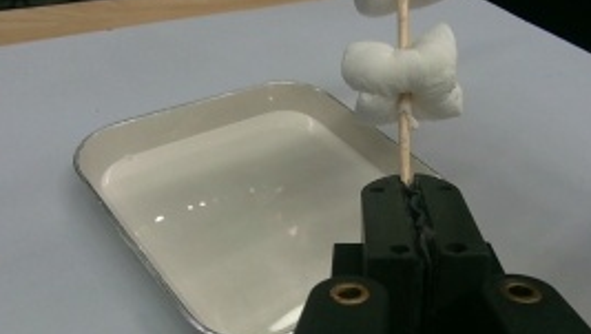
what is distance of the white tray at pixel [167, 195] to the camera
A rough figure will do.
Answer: 0.25 meters
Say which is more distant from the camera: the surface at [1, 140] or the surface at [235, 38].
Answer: The surface at [235, 38]
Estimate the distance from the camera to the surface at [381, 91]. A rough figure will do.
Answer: 0.14 meters
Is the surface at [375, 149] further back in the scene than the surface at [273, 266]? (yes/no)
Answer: Yes
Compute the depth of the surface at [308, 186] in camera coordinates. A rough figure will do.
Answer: 0.26 meters
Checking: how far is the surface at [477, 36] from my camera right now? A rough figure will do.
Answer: 0.47 meters
